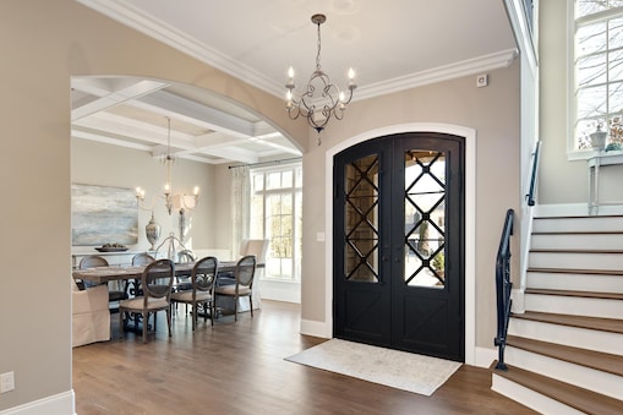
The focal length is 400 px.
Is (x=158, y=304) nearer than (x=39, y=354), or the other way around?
(x=39, y=354)

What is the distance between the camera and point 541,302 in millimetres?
3699

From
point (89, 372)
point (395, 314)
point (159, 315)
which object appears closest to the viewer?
point (89, 372)

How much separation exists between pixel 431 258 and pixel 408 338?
2.97 feet

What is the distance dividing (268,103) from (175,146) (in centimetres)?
333

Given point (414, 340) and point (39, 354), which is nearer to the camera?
point (39, 354)

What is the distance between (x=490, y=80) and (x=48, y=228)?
401 cm

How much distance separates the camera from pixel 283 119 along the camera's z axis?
4.84 m

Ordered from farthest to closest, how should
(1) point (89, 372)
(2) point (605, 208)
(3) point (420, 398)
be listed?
(2) point (605, 208) → (1) point (89, 372) → (3) point (420, 398)

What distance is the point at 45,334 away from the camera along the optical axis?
267cm

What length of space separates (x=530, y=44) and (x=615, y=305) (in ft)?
9.86

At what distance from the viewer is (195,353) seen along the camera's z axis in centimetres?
434

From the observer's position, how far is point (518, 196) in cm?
381

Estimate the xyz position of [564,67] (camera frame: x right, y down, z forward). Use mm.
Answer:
(3727, -2051, 5939)

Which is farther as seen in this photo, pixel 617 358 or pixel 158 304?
pixel 158 304

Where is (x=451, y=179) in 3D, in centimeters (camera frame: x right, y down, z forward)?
(145, -29, 419)

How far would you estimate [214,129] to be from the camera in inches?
234

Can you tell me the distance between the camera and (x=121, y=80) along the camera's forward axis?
4.25 meters

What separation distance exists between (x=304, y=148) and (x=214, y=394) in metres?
3.10

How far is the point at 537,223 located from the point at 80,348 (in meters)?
5.45

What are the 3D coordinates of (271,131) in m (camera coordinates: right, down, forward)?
(-0.64, -1.20, 6.40)

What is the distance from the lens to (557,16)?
6.06 meters

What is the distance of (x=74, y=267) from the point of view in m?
6.49
